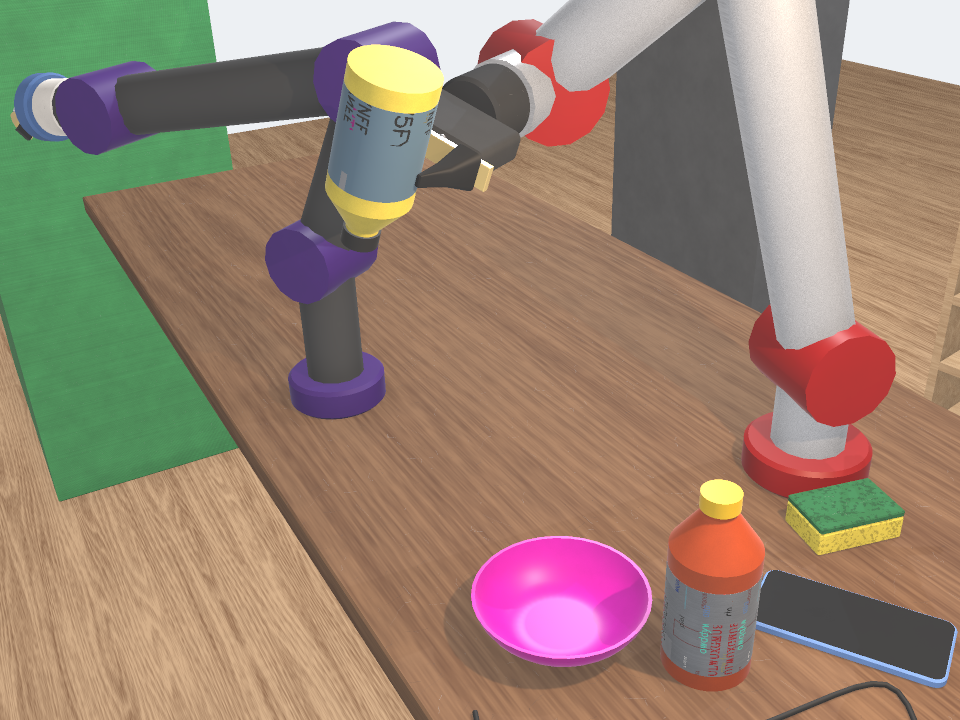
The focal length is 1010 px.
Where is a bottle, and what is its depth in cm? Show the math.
Pixel: (712, 592)
Endpoints: (665, 581), (760, 589)
Span in pixels = sqrt((760 - 665)^2 + (589 - 581)^2) = 95 px
Physical span: about 6.8 cm
Distance = focal length * physical span / span in pixels = 1010 * 6.8 / 95 = 72.3 cm
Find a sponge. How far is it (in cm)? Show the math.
Pixel: (844, 516)
Endpoints: (792, 527), (897, 504)
Span in pixels = sqrt((897 - 792)^2 + (527 - 504)^2) = 107 px
Physical span: about 9.5 cm
Distance = focal length * physical span / span in pixels = 1010 * 9.5 / 107 = 89.7 cm
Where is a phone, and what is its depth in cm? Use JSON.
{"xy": [857, 628], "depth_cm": 80.2}
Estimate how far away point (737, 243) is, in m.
2.040
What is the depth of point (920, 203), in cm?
385.3
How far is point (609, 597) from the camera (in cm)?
84.1
